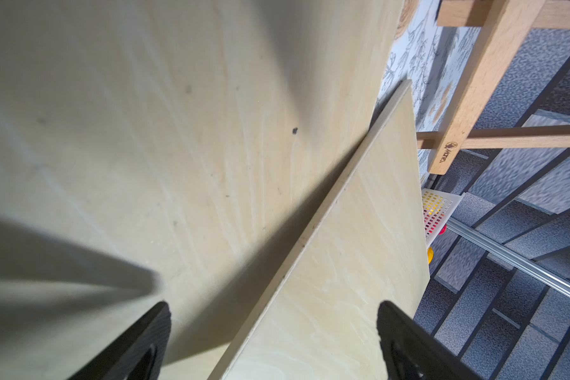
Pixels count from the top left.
> If I wanted my jaws lined up with the pale plywood board near (356, 260), how far would I slide sideways?
A. 76 millimetres right
B. 76 millimetres left
A.
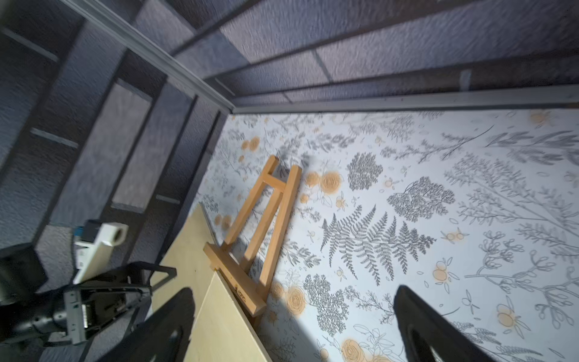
> If I wanted my jaws lined up with the easel, how far would I slide sideways?
A. 75 millimetres left
B. 75 millimetres right
A.
